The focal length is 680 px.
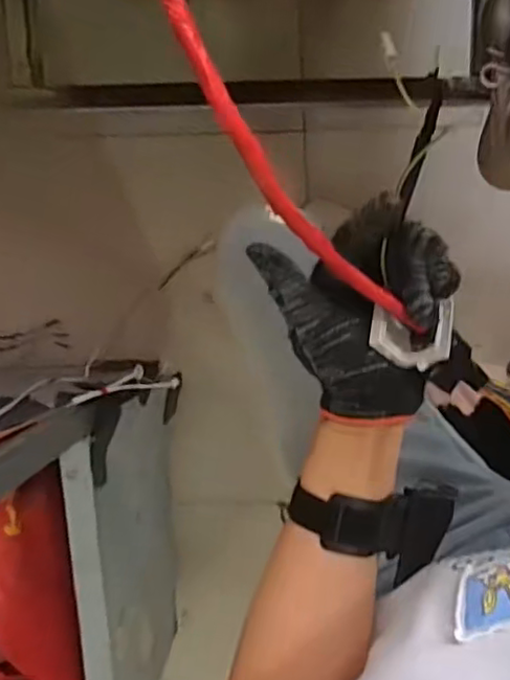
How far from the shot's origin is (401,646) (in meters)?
0.290

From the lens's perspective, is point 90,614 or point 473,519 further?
point 90,614

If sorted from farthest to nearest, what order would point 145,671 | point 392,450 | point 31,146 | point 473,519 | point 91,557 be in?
1. point 31,146
2. point 145,671
3. point 91,557
4. point 473,519
5. point 392,450

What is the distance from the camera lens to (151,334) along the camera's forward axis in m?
1.122

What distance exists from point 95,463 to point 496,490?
48.0 centimetres

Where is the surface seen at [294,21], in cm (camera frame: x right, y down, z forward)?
(6.4, -47.3, 102.5)

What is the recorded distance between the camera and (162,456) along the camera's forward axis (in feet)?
3.514

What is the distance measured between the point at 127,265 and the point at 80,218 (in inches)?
4.44

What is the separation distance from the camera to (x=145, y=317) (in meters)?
1.110

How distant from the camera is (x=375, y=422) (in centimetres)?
40.7

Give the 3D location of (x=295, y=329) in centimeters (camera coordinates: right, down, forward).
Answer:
(2.5, -0.6, 39.3)

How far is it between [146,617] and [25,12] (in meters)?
0.799

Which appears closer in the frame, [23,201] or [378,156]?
[378,156]

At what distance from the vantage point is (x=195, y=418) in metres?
1.177

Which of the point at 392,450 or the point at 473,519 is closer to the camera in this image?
the point at 392,450

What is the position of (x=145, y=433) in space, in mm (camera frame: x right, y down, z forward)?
(-145, 129, 949)

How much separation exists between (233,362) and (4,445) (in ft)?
1.825

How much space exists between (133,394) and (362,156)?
0.427 m

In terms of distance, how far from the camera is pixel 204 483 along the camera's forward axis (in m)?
1.200

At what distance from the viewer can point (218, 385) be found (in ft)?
3.863

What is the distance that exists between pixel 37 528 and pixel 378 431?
0.636 m

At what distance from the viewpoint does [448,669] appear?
0.856 ft

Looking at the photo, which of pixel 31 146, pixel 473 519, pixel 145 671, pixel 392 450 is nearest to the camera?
pixel 392 450
